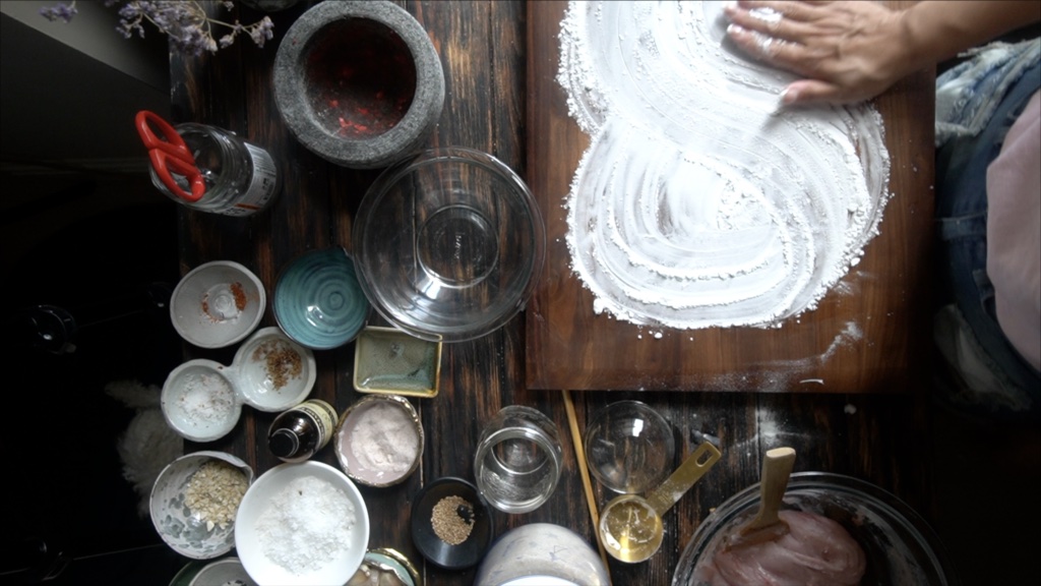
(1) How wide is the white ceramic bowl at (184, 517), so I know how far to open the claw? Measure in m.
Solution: roughly 0.101 meters
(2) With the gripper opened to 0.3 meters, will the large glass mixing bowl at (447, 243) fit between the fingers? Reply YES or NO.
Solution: YES
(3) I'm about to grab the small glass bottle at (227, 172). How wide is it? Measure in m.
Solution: roughly 0.074 meters
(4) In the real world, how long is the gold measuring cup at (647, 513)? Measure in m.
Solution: roughly 0.145 meters
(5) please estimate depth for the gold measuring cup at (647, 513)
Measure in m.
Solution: roughly 0.754 meters
